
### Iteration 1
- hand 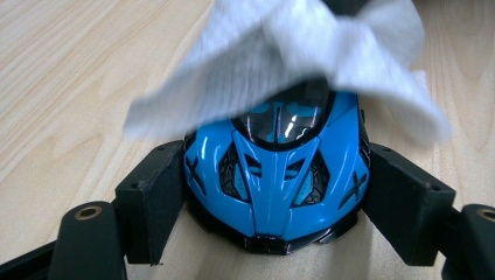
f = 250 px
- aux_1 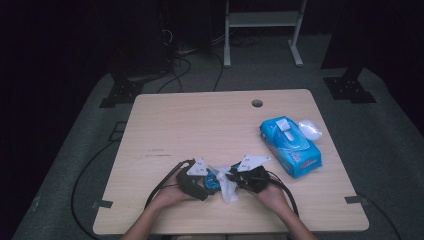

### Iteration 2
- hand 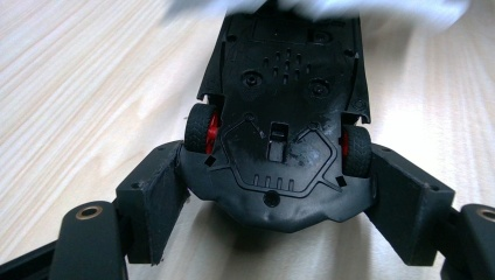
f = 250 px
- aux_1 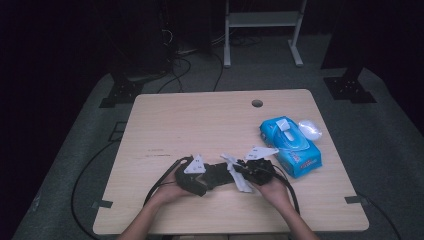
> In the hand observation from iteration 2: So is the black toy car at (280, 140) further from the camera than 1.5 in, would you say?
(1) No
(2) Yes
(2) Yes
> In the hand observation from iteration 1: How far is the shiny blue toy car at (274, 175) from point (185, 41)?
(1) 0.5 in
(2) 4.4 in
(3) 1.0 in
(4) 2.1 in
(2) 4.4 in
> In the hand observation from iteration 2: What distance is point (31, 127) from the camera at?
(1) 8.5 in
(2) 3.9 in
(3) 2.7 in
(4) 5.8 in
(4) 5.8 in
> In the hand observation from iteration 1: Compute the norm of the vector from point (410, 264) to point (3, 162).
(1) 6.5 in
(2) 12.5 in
(1) 6.5 in
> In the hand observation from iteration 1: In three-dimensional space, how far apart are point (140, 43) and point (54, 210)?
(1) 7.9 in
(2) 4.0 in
(2) 4.0 in
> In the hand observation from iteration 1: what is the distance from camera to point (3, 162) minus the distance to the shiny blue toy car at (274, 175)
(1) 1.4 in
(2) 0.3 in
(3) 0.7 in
(1) 1.4 in
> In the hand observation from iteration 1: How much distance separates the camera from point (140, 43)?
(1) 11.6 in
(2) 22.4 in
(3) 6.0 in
(3) 6.0 in
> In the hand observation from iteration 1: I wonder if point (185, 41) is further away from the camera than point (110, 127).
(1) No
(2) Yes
(2) Yes
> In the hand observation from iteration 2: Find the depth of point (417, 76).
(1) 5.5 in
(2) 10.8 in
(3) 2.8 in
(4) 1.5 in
(1) 5.5 in
